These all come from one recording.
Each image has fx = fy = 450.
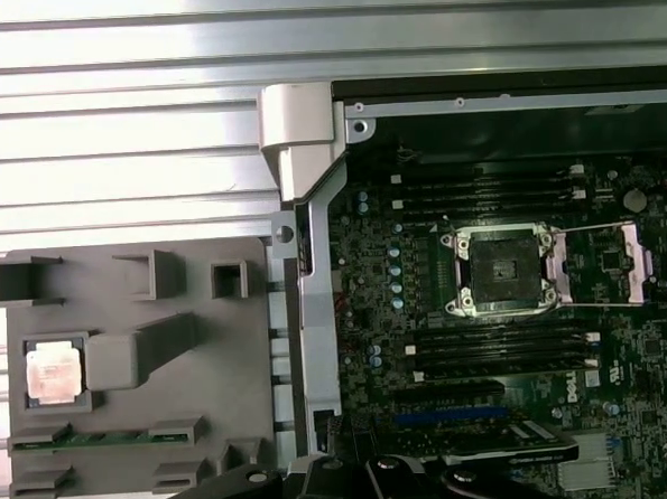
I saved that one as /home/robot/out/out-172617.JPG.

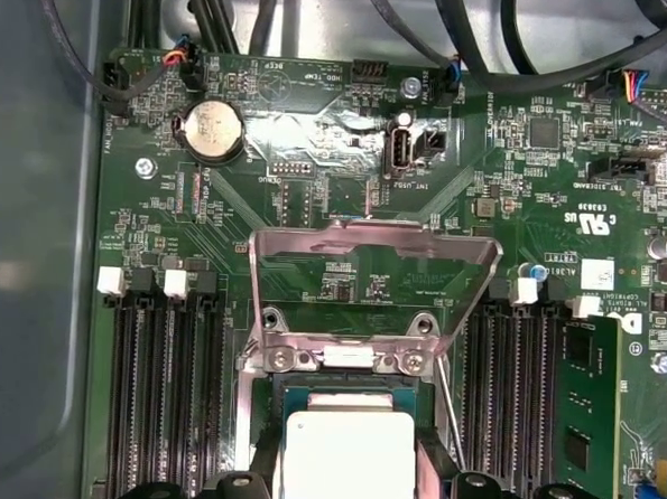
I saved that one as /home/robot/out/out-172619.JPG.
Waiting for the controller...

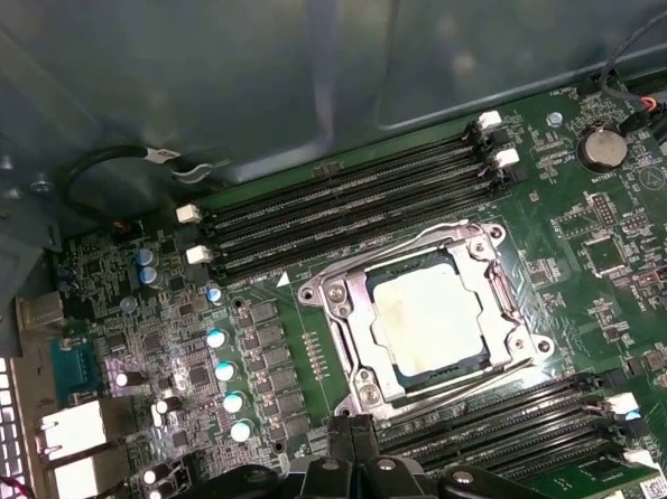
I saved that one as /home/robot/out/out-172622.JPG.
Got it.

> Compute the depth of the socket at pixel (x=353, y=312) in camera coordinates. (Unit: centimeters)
20.0 cm
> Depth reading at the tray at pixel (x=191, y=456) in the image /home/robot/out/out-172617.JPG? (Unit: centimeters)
36.2 cm
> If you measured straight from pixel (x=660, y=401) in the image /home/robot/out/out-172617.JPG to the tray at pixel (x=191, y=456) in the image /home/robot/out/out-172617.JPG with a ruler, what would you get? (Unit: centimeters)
39.4 cm
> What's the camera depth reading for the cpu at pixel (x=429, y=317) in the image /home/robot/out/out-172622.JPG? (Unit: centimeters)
19.7 cm
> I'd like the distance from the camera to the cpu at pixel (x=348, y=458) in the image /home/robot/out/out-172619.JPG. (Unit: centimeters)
14.3 cm
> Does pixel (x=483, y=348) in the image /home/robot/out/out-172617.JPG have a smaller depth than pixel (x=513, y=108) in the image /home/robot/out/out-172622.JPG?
no
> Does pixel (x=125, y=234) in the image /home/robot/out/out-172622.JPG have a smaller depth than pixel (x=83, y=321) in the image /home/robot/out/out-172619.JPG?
no
